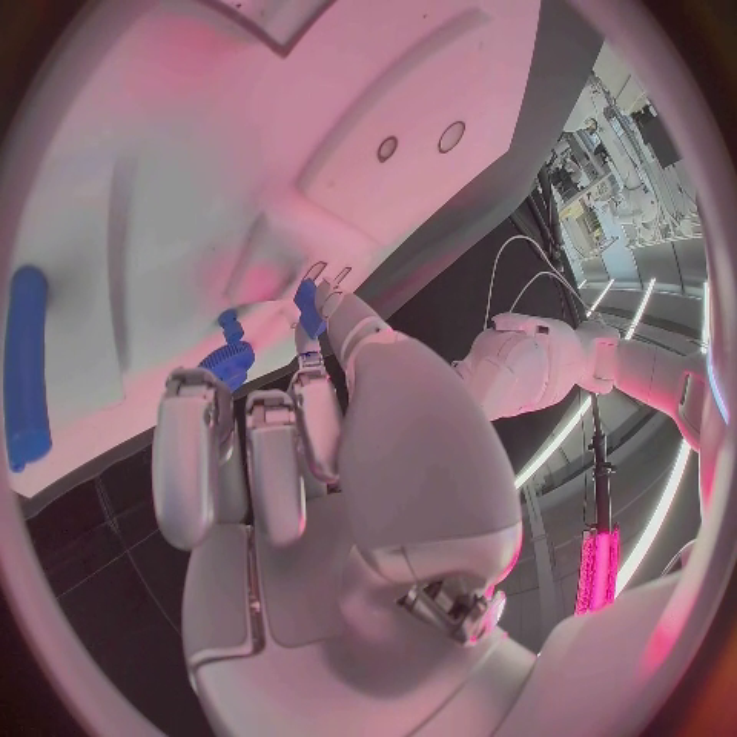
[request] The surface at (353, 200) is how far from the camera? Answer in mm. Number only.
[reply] 104
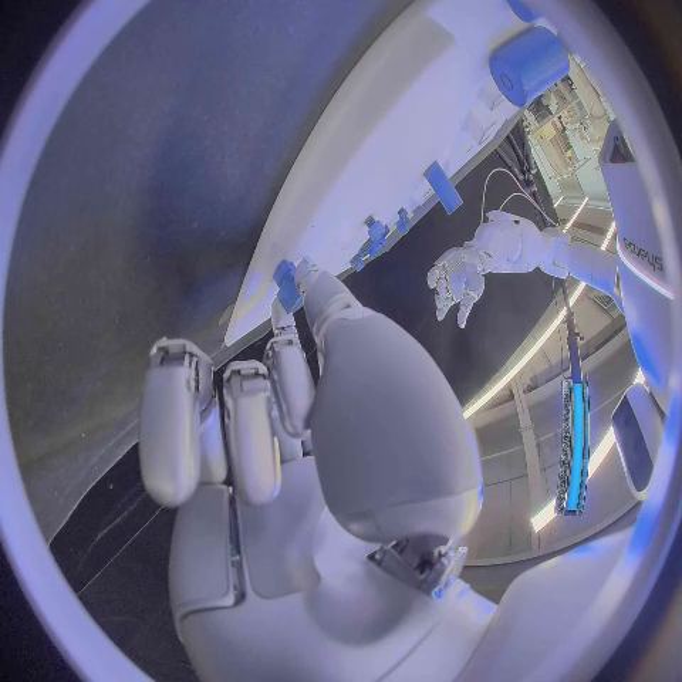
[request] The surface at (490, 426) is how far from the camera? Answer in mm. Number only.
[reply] 2266
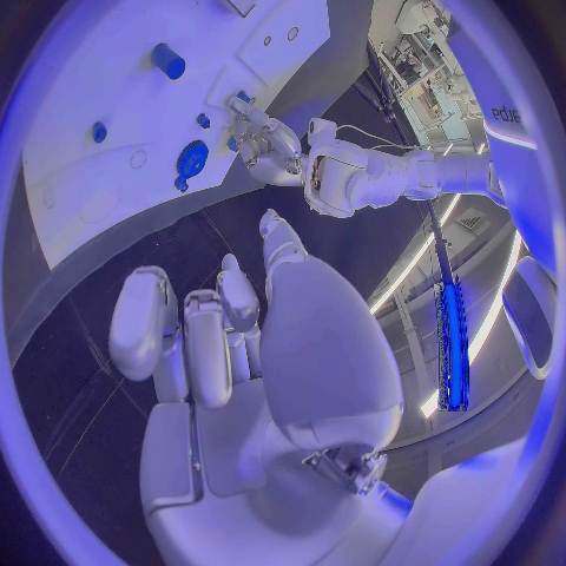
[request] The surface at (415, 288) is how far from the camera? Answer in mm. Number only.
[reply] 2547
